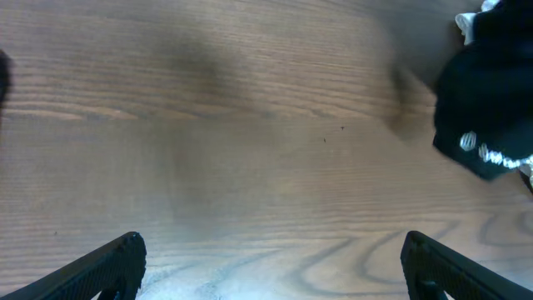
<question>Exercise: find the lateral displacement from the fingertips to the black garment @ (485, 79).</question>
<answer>right 9.4 inches</answer>
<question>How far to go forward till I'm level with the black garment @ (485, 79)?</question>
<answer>9.0 inches</answer>
